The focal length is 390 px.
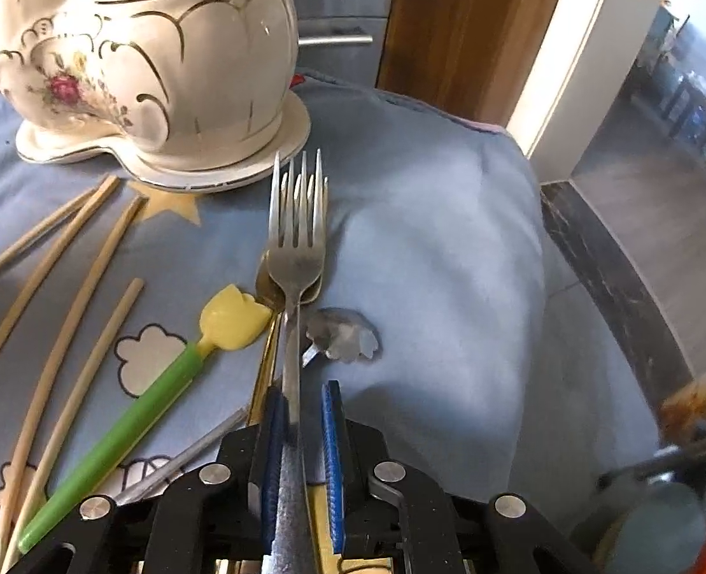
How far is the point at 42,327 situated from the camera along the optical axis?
0.128 meters

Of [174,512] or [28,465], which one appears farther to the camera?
[28,465]

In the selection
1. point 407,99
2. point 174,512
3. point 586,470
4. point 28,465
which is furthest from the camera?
point 586,470

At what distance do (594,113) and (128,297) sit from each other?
117.3 cm

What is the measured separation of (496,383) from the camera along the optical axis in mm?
148

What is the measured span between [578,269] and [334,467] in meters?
1.038

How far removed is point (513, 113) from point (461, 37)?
326 mm

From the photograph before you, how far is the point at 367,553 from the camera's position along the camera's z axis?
6.6 centimetres

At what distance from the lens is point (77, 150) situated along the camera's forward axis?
0.517 ft

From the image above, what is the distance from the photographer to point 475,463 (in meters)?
0.131

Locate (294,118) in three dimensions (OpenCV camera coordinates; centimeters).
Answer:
(-2.8, -8.4, 18.3)

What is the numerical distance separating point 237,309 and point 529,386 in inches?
5.02

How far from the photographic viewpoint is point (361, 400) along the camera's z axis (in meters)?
0.137

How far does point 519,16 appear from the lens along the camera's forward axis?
65.4 cm

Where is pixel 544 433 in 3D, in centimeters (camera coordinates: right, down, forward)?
(38.7, 28.1, 67.3)

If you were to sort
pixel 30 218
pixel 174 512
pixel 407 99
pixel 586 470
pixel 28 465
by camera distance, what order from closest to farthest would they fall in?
pixel 174 512
pixel 28 465
pixel 30 218
pixel 407 99
pixel 586 470

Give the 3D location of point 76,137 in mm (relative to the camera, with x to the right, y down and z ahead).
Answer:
(-142, -81, 157)

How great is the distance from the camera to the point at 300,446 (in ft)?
0.400

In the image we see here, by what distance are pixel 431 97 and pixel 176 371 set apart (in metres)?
0.830

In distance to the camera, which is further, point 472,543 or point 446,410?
point 446,410

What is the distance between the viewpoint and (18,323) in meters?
0.126

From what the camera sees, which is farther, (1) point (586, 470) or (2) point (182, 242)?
(1) point (586, 470)

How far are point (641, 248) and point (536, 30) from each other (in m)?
0.771
